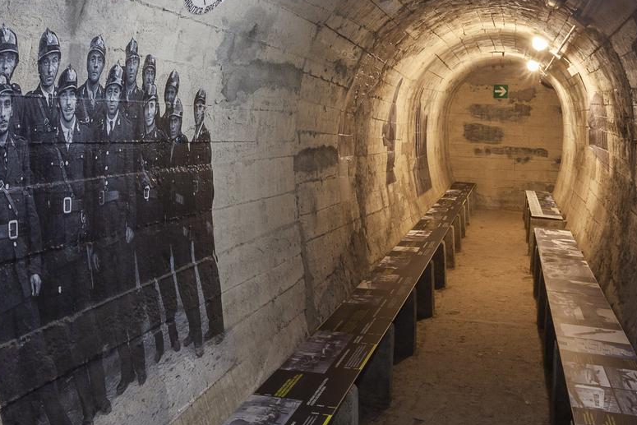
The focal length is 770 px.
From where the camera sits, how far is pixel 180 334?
15.3ft

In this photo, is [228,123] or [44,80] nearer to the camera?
[44,80]

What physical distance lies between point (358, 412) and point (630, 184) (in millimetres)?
4327

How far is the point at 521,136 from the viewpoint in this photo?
22.5 m

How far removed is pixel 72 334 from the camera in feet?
11.7

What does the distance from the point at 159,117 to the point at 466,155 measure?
19.1 metres

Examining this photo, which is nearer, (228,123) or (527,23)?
(228,123)

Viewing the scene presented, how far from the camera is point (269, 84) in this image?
6.25 m

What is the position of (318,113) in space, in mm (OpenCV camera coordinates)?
(-24, -1056, 8045)

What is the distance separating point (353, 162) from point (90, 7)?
259 inches

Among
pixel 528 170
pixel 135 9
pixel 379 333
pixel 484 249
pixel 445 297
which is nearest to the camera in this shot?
pixel 135 9

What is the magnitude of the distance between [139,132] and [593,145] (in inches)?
417

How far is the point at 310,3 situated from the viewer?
6.26m

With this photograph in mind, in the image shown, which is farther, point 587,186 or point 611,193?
point 587,186

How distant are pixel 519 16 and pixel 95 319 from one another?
29.5ft

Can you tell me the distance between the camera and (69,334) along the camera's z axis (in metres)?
3.54

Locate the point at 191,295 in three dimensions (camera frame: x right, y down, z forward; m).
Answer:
(-0.81, 0.51, 4.86)

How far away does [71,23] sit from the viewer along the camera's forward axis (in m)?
3.44

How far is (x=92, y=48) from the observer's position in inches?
142

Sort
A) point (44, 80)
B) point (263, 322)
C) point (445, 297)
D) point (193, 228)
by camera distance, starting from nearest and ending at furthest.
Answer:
point (44, 80) → point (193, 228) → point (263, 322) → point (445, 297)

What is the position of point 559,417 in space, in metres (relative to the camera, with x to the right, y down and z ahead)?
(2.02, 1.72, 7.13)

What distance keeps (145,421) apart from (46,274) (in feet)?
3.98

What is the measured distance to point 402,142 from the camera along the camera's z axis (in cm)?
1388
